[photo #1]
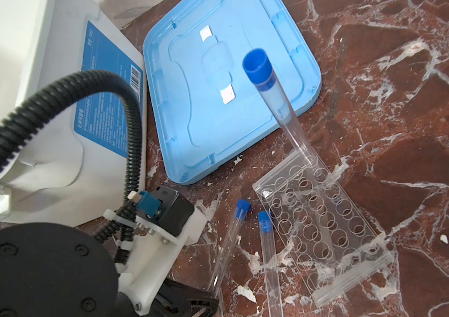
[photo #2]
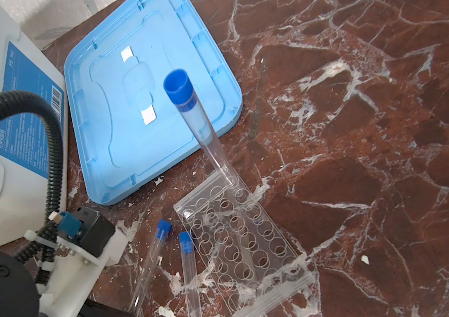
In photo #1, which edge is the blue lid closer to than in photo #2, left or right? Right.
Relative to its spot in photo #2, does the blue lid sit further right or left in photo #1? Right.
